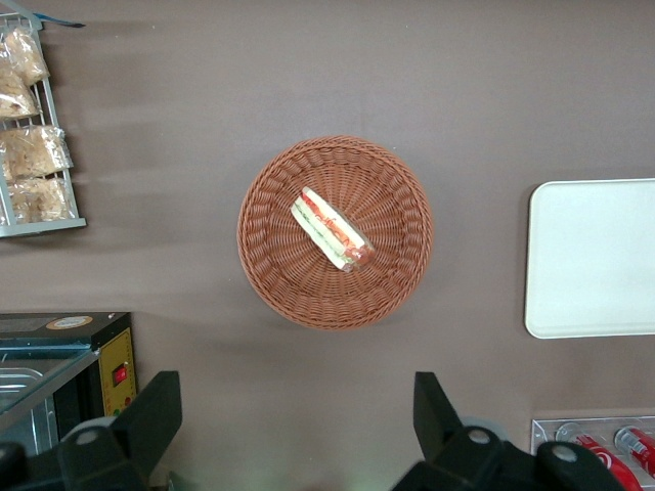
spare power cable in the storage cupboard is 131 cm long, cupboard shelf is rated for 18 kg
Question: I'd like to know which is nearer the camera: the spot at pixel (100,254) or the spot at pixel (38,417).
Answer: The spot at pixel (38,417)

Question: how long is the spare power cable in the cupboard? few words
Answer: 131 cm

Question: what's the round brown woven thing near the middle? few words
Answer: a wicker basket

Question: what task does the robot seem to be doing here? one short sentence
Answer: It seems to be handling food on a table, probably about to pick up the wrapped sandwich in the basket.

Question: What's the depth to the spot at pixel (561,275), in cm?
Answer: 63.6 cm

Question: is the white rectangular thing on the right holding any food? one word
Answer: No

